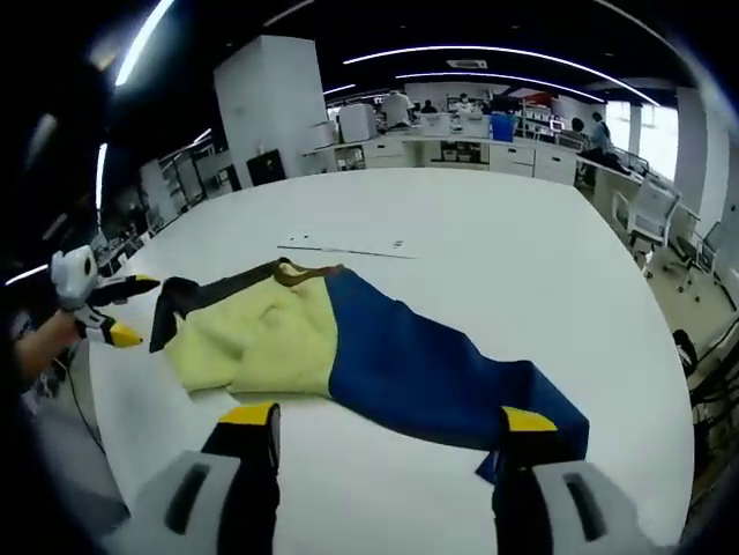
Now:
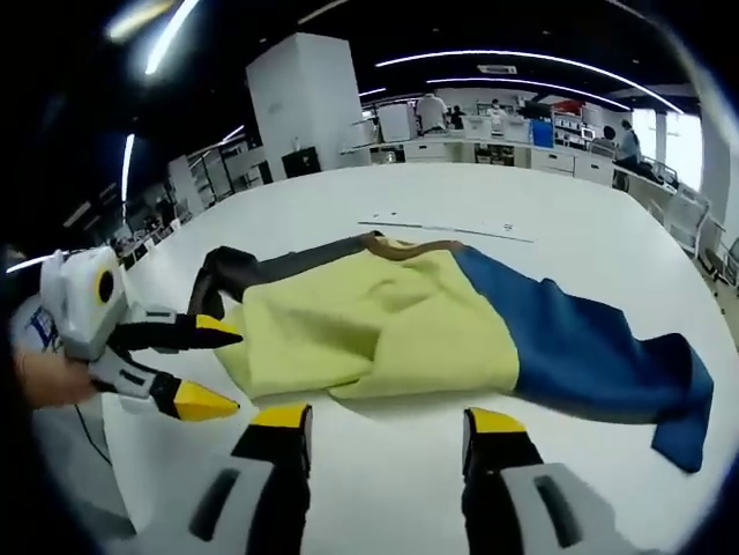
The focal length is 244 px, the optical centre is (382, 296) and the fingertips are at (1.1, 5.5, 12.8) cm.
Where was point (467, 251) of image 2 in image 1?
[344, 275]
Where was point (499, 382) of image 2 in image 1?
[313, 389]
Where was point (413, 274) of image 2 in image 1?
[294, 299]
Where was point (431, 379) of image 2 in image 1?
[269, 382]
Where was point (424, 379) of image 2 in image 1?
[265, 382]
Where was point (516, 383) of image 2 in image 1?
[329, 391]
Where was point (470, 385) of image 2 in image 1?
[296, 389]
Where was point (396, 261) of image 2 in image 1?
[287, 287]
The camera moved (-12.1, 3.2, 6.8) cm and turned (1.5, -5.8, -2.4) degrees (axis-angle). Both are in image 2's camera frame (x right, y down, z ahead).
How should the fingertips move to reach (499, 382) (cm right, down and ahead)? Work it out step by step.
In image 1: (313, 389)
Lens distortion: too large to triangulate
Estimated depth ≈ 14.3 cm
Right of the camera ≈ 7.8 cm
Down from the camera ≈ 5.7 cm
Offset = (right, down, depth) - fingertips = (7.8, 5.7, 14.3) - (1.1, 5.5, 12.8) = (6.7, 0.2, 1.5) cm
Between the fingers? no
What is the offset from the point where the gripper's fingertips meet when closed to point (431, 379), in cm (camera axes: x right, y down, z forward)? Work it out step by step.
In image 1: (269, 382)
Lens distortion: too large to triangulate
Estimated depth ≈ 14.4 cm
Right of the camera ≈ 3.0 cm
Down from the camera ≈ 5.2 cm
Offset = (right, down, depth) - fingertips = (3.0, 5.2, 14.4) - (1.1, 5.5, 12.8) = (1.9, -0.3, 1.6) cm
Between the fingers? no
